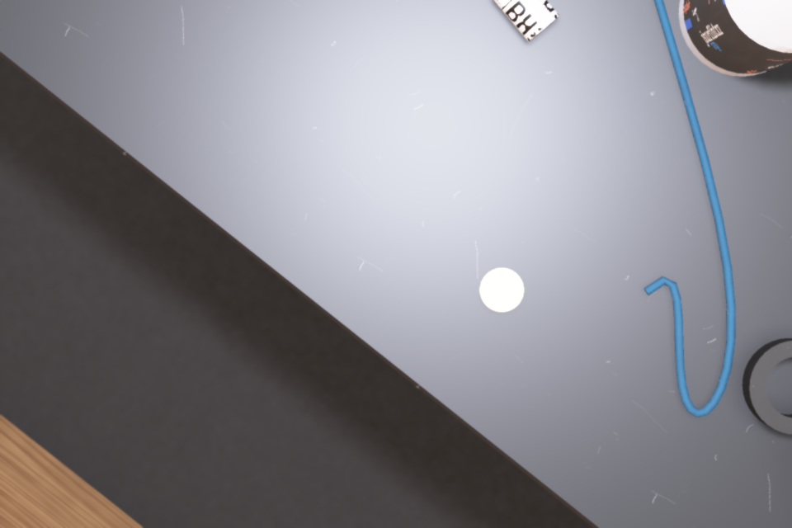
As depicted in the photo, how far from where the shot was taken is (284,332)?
1643mm

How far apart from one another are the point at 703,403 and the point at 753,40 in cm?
21.6

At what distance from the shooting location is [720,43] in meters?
0.856

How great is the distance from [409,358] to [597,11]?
0.685 ft

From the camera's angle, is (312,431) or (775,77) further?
(312,431)

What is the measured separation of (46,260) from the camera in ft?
5.385

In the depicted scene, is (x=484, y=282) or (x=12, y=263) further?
(x=12, y=263)

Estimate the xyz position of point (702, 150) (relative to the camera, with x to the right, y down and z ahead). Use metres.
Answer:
(0.161, -0.060, 0.921)

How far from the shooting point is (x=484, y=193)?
92.6cm

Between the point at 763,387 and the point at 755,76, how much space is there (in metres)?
0.164

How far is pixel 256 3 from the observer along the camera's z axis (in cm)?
92.4

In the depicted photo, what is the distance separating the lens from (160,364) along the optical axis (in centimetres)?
164.3

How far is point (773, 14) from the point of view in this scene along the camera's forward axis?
2.521 ft

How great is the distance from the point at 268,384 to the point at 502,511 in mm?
251

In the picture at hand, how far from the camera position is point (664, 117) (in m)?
0.925

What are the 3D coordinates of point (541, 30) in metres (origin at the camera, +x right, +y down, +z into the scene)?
(0.076, -0.121, 0.909)

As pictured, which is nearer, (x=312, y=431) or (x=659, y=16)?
(x=659, y=16)

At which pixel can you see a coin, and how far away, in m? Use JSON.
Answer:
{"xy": [502, 289], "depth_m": 0.925}
